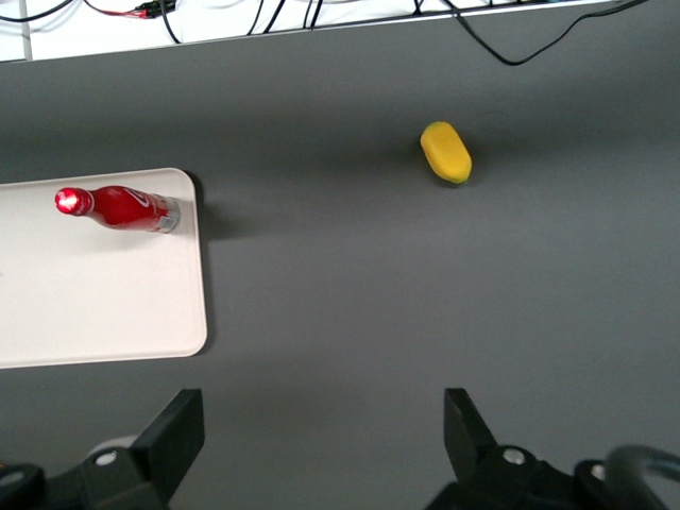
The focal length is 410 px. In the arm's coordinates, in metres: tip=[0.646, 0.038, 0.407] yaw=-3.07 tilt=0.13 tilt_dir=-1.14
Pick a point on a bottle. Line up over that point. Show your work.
Bottle: at (117, 207)
Spot straight below the gripper: (354, 292)
Offset right in the image ≈ -0.258 m
Offset up in the image ≈ 0.112 m
Image right, in the arm's axes = (cos(yaw), sin(yaw)) = (cos(-3.07), sin(-3.07)) = (-0.997, -0.072)
Image up, in the arm's axes = (-sin(yaw), cos(yaw)) = (0.072, -0.997)
Move = offset right · image right + offset up · image up = -0.258 · (-0.997, -0.072) + 0.112 · (0.072, -0.997) = (0.265, -0.093) m
Goal = tip + move = (0.646, 0.038) + (0.265, -0.093) = (0.911, -0.055) m
Length of the move = √(0.265² + (-0.093)²) = 0.281 m
Lined up before the move (within 0.02 m)? 0.281 ≥ 0.02, so no
